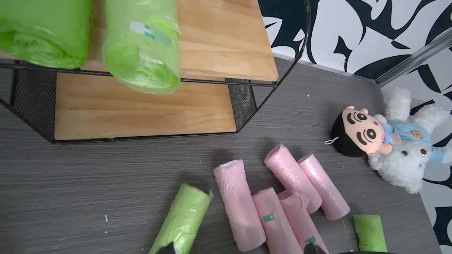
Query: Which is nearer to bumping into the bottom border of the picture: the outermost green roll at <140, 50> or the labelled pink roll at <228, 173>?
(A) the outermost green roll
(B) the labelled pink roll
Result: B
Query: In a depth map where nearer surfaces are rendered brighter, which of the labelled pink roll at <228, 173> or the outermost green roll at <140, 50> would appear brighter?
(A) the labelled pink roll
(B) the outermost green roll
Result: B
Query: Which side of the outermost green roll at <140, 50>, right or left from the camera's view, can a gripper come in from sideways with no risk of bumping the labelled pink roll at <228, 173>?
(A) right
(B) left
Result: B
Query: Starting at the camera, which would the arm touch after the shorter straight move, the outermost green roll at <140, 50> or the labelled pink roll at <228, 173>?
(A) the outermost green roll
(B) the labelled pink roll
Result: A
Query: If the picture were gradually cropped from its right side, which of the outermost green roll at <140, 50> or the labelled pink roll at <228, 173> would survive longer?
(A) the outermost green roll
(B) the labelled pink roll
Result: A
